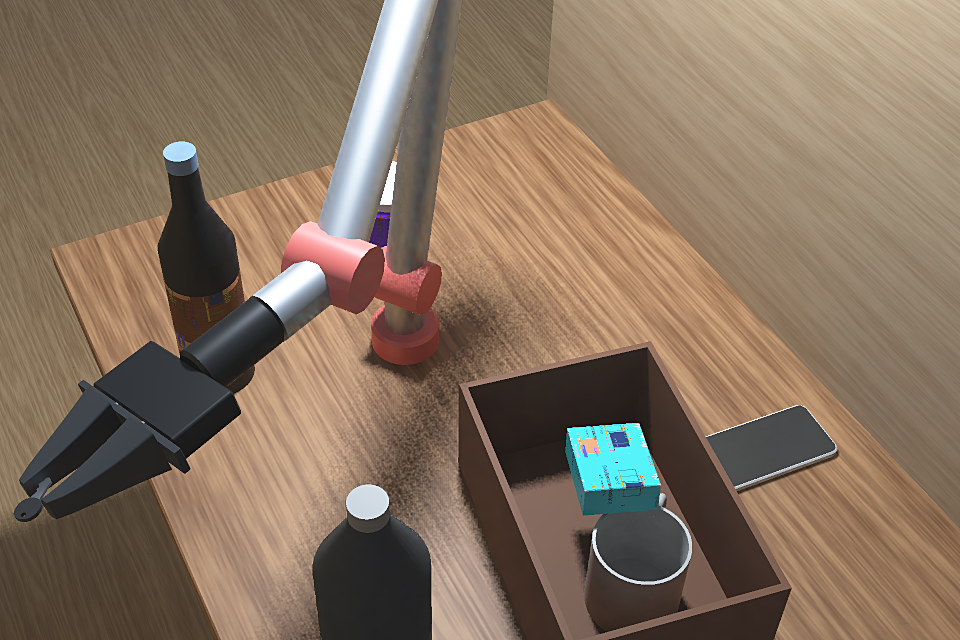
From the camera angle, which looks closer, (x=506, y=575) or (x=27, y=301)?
(x=506, y=575)

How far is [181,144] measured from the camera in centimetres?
118.6

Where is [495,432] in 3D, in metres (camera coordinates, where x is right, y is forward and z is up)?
(0.016, 1.285, -0.113)

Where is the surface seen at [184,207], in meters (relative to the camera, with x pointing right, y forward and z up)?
(-0.280, 1.206, 0.106)

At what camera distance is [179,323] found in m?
1.30

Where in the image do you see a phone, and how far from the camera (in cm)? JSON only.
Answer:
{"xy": [771, 446], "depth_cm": 132.4}

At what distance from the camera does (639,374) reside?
4.242ft

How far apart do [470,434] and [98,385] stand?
39.5 cm

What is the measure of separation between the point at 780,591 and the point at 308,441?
0.51m

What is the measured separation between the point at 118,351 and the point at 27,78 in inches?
64.39

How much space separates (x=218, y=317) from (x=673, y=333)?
20.09 inches

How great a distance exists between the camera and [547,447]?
1.32 metres

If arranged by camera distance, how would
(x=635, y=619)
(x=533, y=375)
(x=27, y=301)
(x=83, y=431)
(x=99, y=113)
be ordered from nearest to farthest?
(x=83, y=431)
(x=635, y=619)
(x=533, y=375)
(x=27, y=301)
(x=99, y=113)

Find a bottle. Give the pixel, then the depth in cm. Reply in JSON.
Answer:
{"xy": [197, 256], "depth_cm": 122.9}

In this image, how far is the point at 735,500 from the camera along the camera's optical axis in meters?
1.14

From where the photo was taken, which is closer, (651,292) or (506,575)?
(506,575)

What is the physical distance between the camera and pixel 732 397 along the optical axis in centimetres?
138.1

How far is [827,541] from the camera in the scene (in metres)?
1.25

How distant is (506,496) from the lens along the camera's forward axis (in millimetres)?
1133
